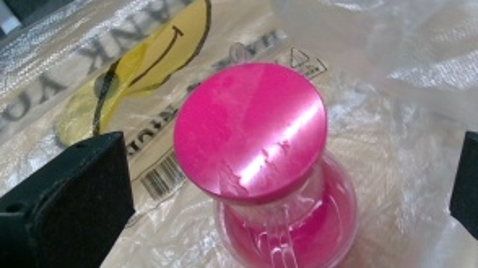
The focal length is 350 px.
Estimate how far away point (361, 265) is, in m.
0.182
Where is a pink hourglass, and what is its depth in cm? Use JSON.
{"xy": [252, 156], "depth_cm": 9.2}
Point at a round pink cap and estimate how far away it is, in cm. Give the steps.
Location: (251, 122)
Edges: (174, 133), (325, 133)
Apparent size = 325 - 174 = 151 px
Actual size ≈ 4.2 cm
Distance from the camera = focal length × actual size / apparent size = 350 × 4.2 / 151 = 9.7 cm
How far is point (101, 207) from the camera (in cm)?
8.1
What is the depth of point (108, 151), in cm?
8.5
